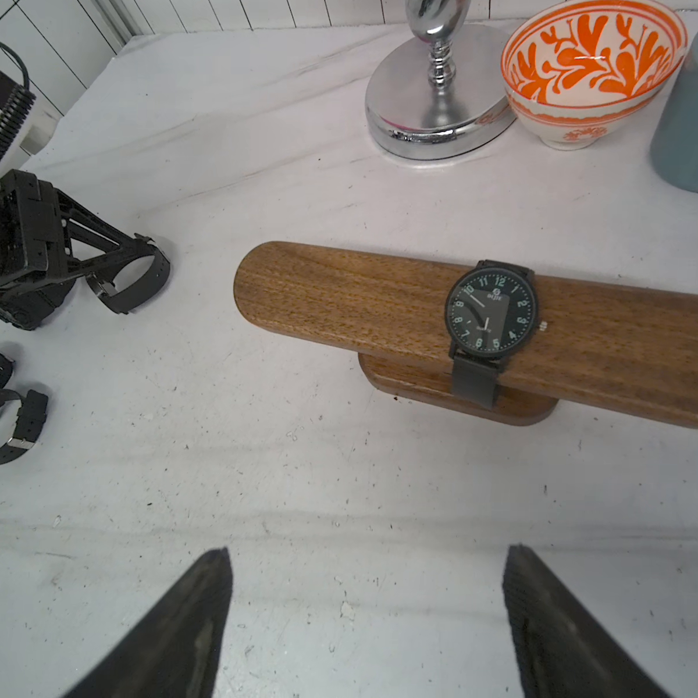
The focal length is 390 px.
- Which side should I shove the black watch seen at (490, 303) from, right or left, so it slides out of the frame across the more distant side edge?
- Right
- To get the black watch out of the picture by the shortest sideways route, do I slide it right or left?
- Right
